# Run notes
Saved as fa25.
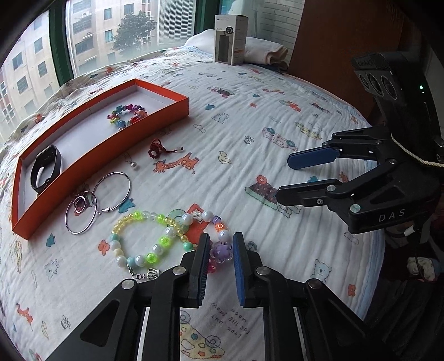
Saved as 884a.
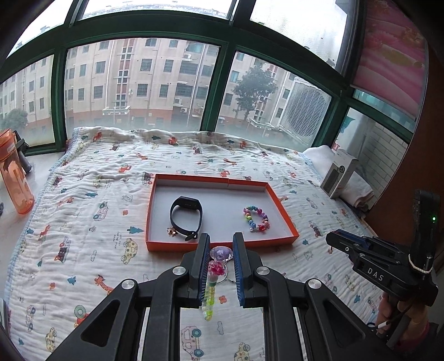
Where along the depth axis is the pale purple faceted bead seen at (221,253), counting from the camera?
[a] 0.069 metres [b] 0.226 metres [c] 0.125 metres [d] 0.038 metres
c
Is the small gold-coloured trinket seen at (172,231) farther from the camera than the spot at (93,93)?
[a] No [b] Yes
a
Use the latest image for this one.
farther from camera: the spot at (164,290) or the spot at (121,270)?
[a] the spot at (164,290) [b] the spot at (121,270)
b
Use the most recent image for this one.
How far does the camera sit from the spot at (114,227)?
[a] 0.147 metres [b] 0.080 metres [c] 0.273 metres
c
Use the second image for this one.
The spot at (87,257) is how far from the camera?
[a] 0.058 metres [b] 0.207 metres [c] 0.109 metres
b
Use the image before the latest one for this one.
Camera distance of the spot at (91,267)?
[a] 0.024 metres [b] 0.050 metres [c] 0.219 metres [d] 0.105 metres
d
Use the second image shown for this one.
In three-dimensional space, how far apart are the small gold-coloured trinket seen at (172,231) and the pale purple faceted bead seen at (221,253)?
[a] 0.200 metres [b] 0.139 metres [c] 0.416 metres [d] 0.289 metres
a
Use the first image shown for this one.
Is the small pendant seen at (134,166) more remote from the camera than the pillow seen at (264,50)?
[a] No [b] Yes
a
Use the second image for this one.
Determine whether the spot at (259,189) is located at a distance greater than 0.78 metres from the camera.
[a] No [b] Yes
a
